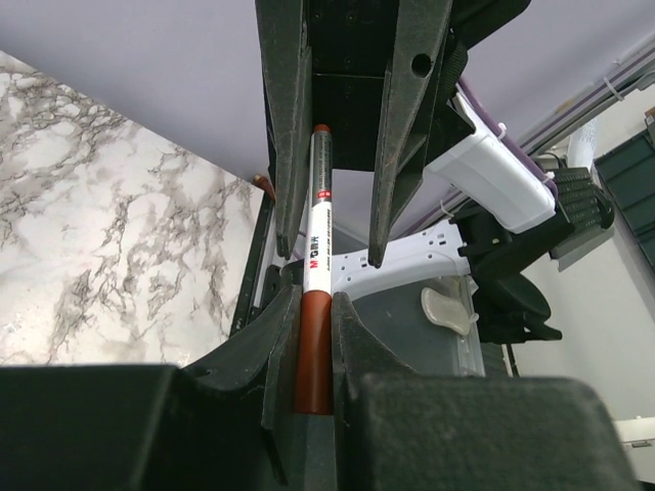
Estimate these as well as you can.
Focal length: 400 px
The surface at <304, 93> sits 16.4 cm from the camera.
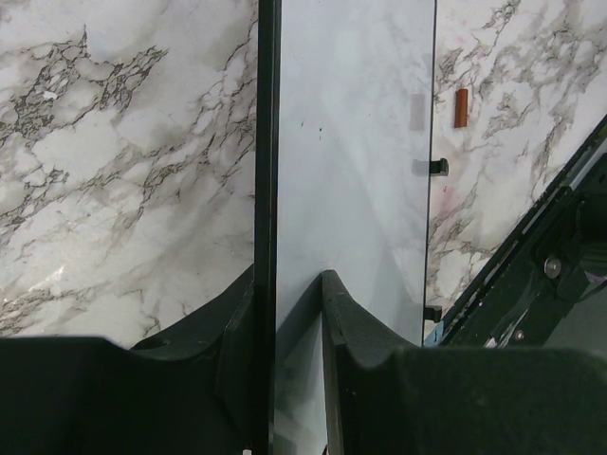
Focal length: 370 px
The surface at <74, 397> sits 3.4 cm from the camera.
